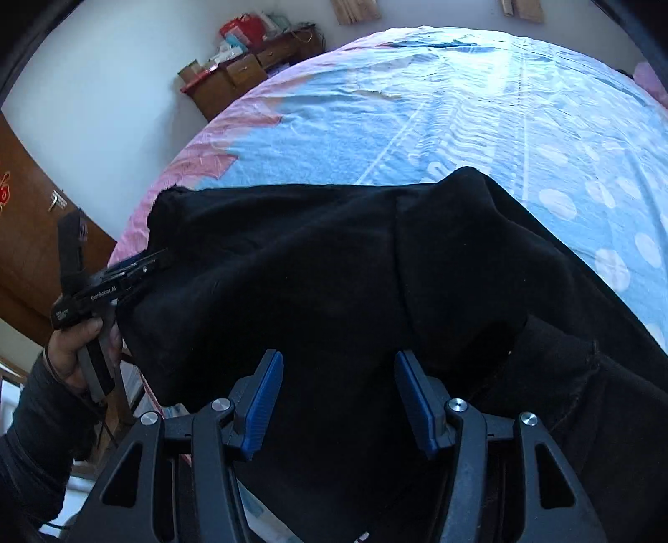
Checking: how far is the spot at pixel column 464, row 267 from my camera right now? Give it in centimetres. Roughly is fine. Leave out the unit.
10
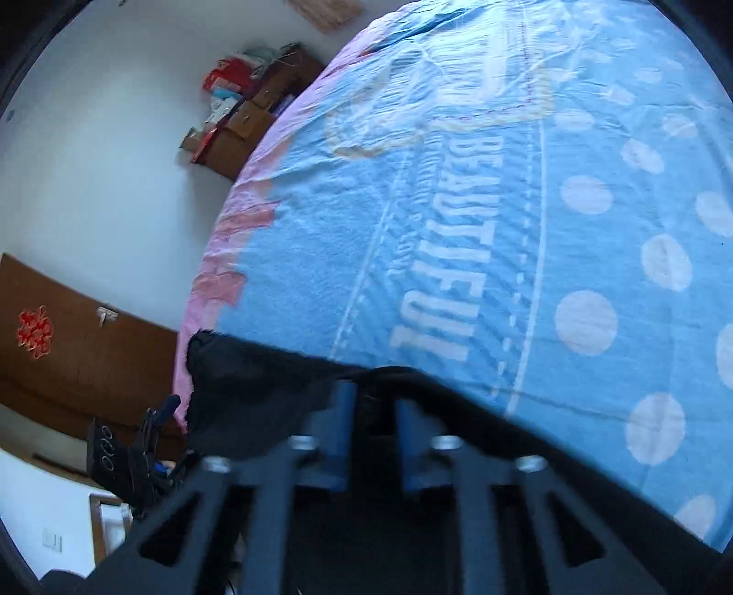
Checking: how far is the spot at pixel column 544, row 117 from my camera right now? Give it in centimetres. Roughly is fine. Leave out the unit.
13
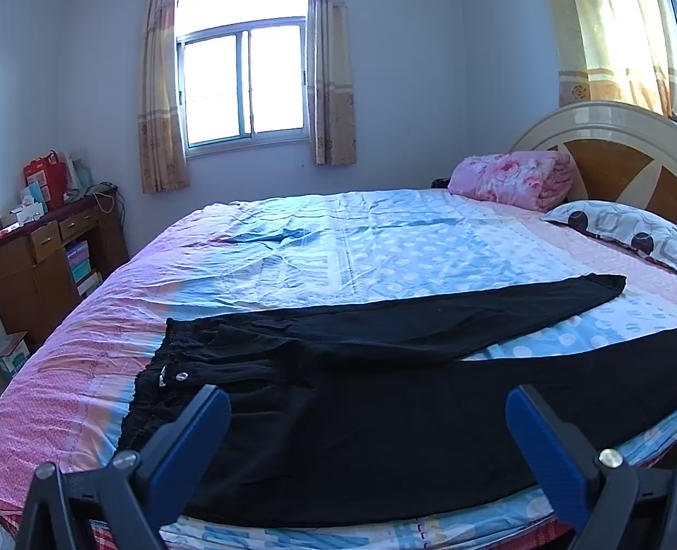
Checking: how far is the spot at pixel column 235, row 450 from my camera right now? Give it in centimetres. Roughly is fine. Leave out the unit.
31
